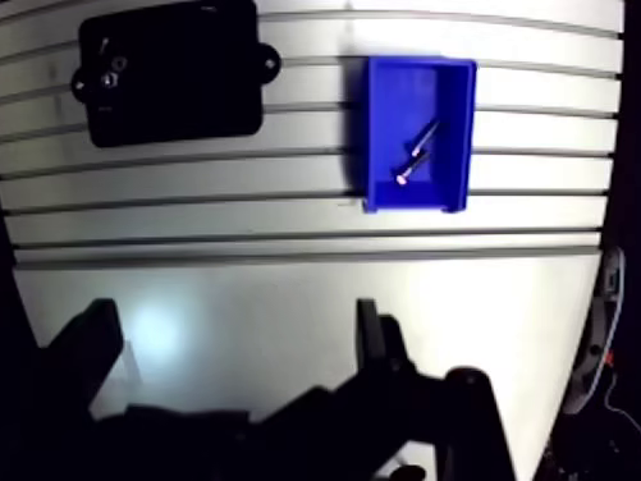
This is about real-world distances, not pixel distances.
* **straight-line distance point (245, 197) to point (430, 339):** 30 centimetres
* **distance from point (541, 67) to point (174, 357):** 59 centimetres
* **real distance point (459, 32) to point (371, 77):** 13 centimetres
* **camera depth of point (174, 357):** 64 centimetres
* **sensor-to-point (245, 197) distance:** 56 centimetres
